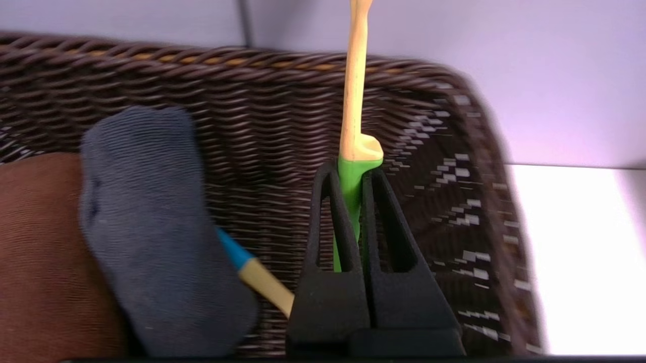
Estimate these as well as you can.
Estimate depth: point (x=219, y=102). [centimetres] 16.7 cm
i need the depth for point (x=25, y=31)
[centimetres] 14.7 cm
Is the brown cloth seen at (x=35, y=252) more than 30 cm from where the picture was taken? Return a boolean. false
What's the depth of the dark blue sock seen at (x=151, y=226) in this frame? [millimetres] 144 mm
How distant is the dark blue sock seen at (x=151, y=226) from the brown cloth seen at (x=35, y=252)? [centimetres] 5.5 cm
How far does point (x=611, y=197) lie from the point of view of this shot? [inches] 10.5 in
